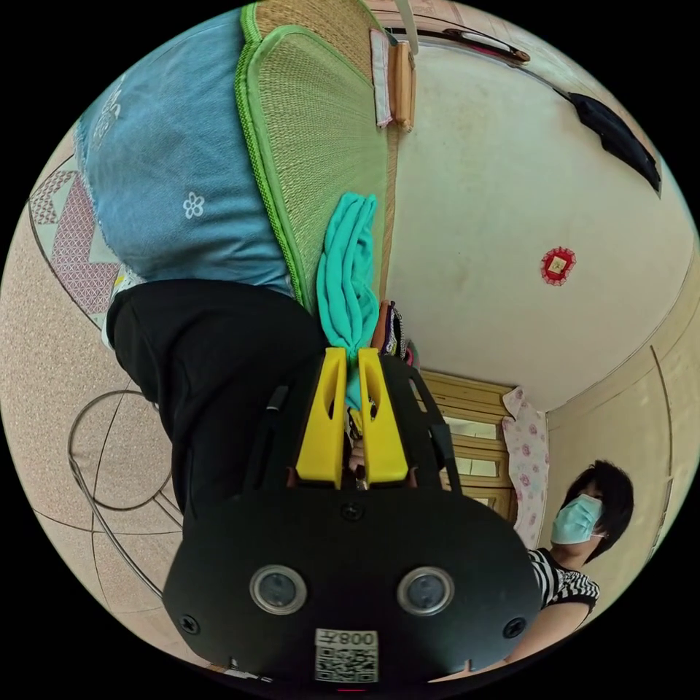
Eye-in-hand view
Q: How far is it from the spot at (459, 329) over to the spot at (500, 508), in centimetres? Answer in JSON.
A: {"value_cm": 240.7}
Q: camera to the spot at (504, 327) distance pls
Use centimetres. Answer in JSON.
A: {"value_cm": 182.5}
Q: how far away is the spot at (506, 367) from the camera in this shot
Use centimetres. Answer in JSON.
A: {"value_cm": 232.1}
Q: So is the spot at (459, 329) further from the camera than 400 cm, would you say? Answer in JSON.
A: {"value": false}
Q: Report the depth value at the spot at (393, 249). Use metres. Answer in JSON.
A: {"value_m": 1.551}
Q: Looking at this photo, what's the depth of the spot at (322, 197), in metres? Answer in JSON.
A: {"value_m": 0.296}
